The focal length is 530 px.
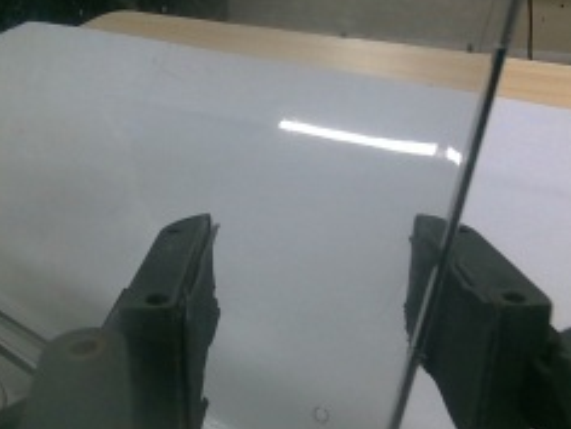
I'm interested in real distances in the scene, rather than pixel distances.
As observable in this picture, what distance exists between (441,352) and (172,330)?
42 mm

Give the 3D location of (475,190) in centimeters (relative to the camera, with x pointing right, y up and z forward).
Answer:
(8.4, 1.1, 23.6)

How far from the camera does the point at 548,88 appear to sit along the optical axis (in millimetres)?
349

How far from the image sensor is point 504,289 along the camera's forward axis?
72mm

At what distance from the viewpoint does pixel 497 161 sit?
0.25 m

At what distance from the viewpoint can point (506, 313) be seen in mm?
68

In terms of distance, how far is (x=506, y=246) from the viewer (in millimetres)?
208

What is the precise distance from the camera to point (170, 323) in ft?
0.21

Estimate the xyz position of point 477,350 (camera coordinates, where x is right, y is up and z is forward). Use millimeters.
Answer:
(26, -18, 71)

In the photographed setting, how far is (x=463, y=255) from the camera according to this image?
82mm

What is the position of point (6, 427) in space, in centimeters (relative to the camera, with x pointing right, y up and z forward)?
(-3.0, -2.3, 5.4)

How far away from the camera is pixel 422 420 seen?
0.16 meters

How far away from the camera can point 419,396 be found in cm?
16.2
